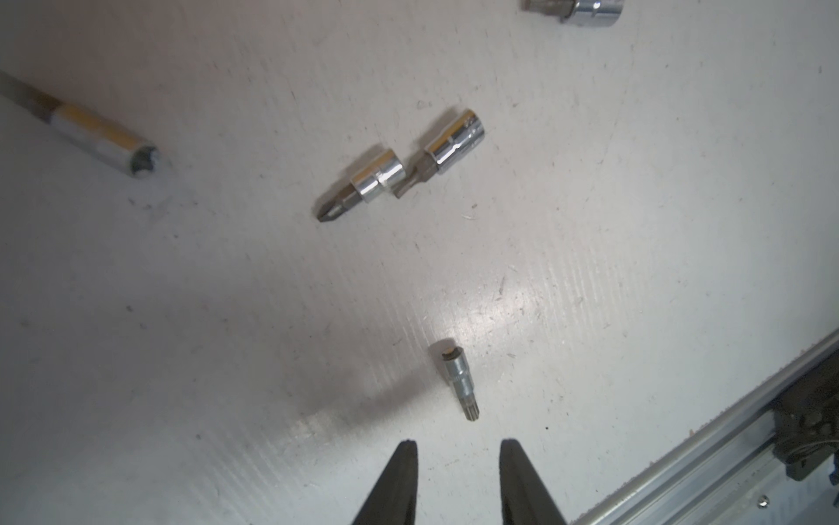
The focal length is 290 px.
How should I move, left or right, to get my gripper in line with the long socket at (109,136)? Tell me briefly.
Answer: With the gripper as reference, the long socket at (109,136) sits to the left.
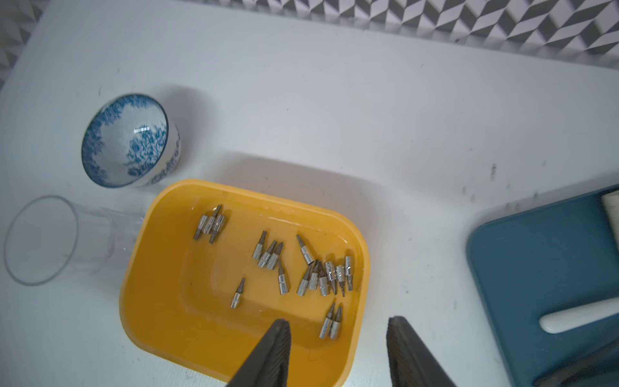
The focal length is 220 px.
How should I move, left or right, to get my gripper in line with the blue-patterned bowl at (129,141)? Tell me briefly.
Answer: With the gripper as reference, the blue-patterned bowl at (129,141) sits to the left.
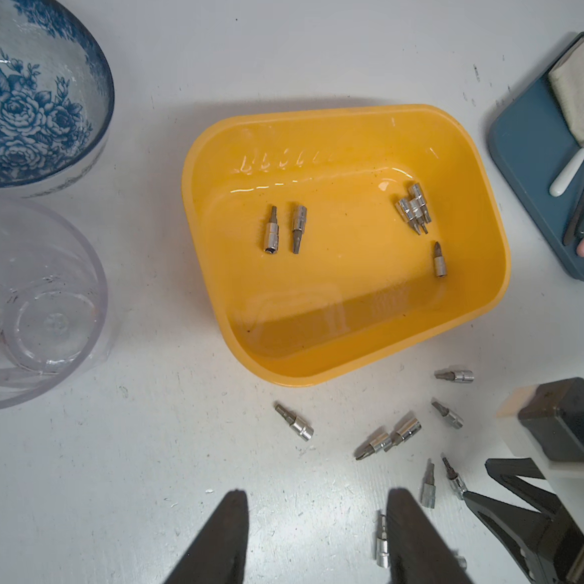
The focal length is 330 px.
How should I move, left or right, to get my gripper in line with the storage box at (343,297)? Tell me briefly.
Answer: With the gripper as reference, the storage box at (343,297) sits to the right.
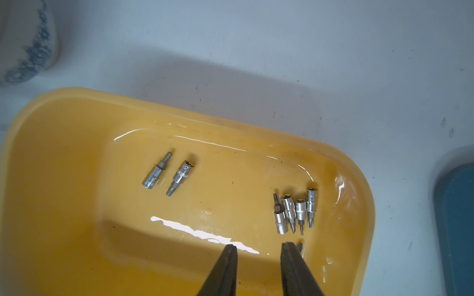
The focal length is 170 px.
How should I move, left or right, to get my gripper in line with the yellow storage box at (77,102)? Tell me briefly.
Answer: With the gripper as reference, the yellow storage box at (77,102) sits to the left.
